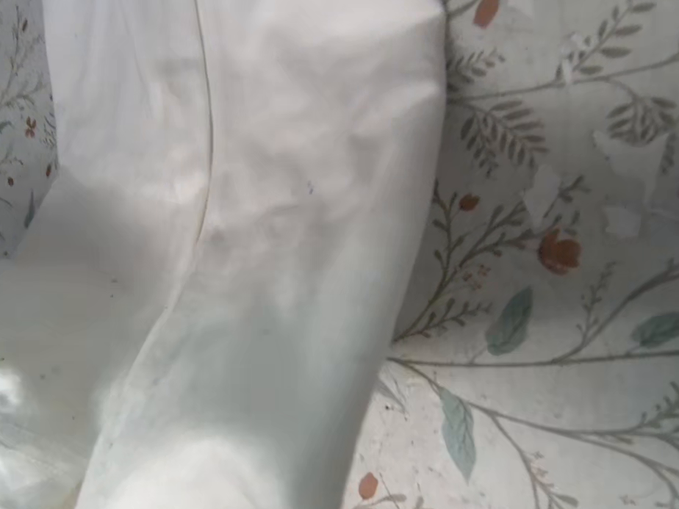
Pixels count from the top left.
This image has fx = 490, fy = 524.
the spot at (554, 272) depth from viewpoint ... 0.164 m.
distance from camera to the spot at (650, 171) ... 0.153 m.
depth of the spot at (619, 413) ... 0.155 m.
more remote of the spot at (192, 108) and the spot at (516, 197) ... The spot at (192, 108).
